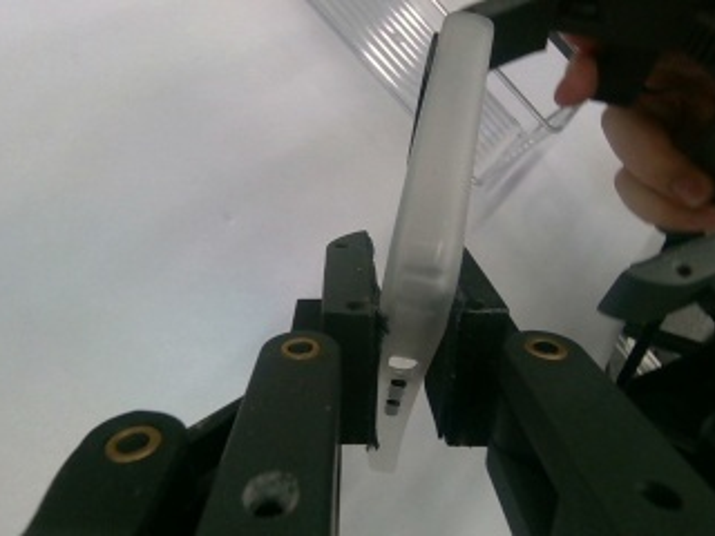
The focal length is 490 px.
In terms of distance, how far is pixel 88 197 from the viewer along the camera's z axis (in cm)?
23.1

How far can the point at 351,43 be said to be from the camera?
0.351 meters

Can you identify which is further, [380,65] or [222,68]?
[380,65]

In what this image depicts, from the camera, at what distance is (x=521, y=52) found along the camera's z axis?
6.80 inches

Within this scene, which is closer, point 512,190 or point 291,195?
point 291,195

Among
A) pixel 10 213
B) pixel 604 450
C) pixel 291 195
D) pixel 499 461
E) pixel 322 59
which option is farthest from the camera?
pixel 322 59

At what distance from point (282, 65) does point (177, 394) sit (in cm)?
21.6

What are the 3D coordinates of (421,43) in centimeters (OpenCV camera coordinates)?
(5.0, -17.8, 38.6)

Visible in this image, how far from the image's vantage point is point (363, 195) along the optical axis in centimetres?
31.0

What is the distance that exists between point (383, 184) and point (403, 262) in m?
0.248

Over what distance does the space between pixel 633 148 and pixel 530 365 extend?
0.162 m

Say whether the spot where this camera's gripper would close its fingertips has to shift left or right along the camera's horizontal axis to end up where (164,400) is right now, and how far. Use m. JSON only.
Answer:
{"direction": "left", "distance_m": 0.094}

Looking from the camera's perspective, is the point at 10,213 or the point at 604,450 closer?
the point at 604,450

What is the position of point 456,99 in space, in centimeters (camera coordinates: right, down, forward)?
(1.9, -3.2, 9.2)

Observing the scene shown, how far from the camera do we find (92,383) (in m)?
0.205

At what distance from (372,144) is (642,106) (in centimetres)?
16.9

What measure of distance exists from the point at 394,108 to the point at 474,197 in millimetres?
87

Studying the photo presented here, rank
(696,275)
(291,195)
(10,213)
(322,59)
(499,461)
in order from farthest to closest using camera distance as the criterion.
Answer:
(322,59) > (291,195) > (10,213) > (696,275) > (499,461)

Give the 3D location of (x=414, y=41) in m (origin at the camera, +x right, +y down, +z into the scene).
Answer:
(0.045, -0.179, 0.383)

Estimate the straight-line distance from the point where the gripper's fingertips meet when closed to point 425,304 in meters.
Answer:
0.033

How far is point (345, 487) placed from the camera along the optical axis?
9.47 inches

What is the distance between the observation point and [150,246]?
237 mm

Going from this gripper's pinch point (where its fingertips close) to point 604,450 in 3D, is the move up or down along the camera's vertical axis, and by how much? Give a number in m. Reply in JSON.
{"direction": "down", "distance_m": 0.018}

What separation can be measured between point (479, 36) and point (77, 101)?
0.742 feet

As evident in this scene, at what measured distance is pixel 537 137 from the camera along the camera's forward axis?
16.37 inches

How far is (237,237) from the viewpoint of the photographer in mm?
260

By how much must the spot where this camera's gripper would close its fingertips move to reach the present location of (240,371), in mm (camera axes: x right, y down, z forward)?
(-64, 49, 125)
